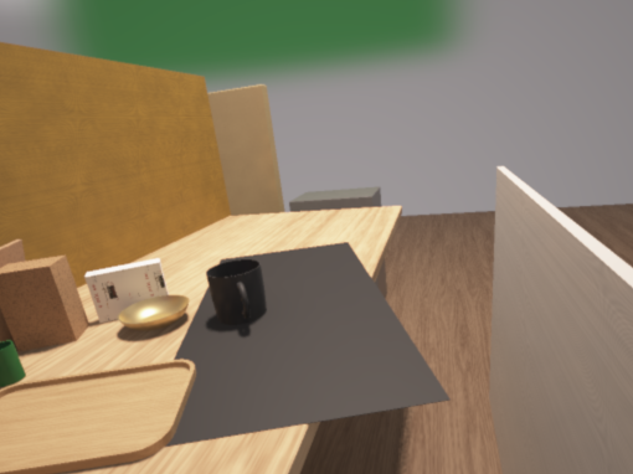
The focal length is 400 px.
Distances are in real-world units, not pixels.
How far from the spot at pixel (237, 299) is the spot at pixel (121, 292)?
250 mm
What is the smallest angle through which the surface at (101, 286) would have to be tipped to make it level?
90°
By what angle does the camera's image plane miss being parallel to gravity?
14°
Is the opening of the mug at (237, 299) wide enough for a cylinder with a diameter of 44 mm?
yes
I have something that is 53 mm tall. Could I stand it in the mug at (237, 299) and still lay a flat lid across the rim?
yes
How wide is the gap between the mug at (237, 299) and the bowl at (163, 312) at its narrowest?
47 mm
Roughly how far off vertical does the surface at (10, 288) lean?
0°
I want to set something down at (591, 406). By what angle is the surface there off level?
90°
